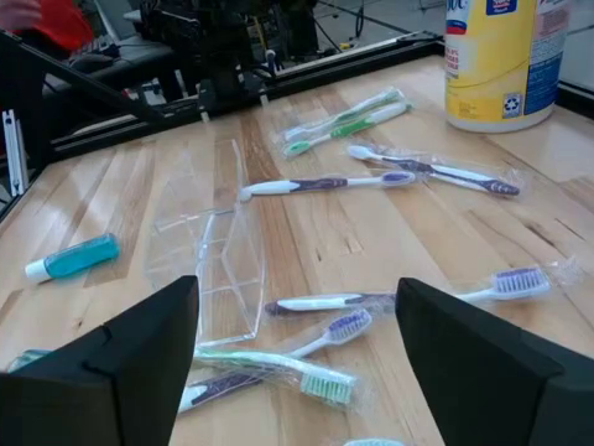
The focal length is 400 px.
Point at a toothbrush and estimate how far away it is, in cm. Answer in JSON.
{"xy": [473, 180], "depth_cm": 36.2}
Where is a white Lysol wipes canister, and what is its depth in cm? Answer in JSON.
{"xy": [505, 35], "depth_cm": 37.2}
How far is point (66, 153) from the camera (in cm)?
73.0
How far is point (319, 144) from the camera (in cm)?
51.8
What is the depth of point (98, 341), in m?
0.070
